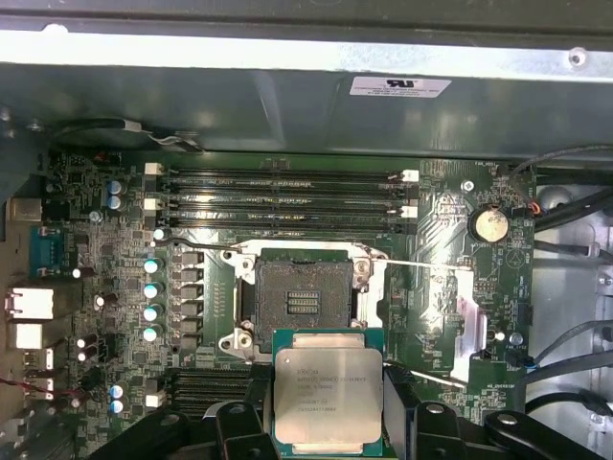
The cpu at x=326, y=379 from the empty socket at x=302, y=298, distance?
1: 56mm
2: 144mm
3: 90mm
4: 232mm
3
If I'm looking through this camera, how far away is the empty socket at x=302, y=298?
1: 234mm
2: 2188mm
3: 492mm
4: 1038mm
1
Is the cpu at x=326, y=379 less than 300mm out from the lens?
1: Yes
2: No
1
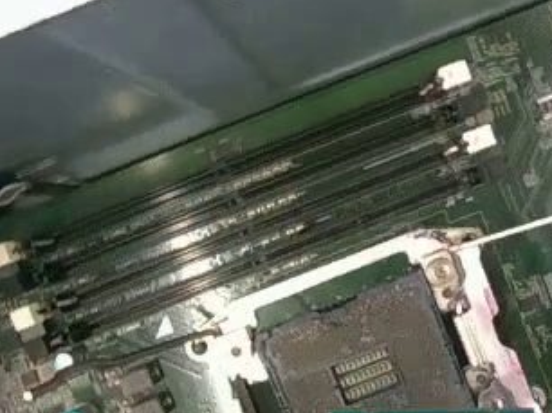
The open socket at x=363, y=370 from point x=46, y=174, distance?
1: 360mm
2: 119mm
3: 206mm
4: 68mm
2
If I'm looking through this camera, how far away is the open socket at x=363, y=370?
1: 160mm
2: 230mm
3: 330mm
2
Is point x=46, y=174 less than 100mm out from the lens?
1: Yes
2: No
2
